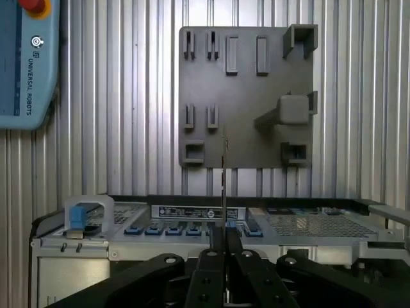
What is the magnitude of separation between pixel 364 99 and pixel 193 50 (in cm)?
28.2

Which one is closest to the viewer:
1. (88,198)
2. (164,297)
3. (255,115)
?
(164,297)

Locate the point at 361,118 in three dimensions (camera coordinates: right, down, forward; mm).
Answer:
(251, -61, 400)

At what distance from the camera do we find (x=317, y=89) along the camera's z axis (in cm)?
39.7

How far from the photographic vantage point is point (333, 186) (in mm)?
400

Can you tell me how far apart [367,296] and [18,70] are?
1.507 feet

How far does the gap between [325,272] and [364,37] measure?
440 millimetres

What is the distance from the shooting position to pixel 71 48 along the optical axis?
0.392 meters

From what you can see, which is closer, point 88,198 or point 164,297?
point 164,297

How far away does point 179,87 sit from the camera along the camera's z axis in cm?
38.7

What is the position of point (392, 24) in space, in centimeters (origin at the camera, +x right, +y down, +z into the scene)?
(30.0, -21.1, 39.9)

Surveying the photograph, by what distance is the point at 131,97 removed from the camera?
39.4 cm

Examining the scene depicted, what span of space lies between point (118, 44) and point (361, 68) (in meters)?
0.388

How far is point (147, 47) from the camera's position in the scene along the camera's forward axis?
39.4 centimetres

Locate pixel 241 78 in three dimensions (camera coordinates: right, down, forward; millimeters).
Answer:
(56, -120, 387)

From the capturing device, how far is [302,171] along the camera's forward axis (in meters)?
0.399

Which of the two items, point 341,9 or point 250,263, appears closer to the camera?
point 250,263

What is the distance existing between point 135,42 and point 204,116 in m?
0.161

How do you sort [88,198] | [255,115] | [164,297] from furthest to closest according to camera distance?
[255,115], [88,198], [164,297]

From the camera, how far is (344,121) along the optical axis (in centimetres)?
39.9

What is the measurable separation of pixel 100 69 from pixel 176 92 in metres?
0.124

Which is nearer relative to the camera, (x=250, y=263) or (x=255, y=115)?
(x=250, y=263)

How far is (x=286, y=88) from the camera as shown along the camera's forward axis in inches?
15.29
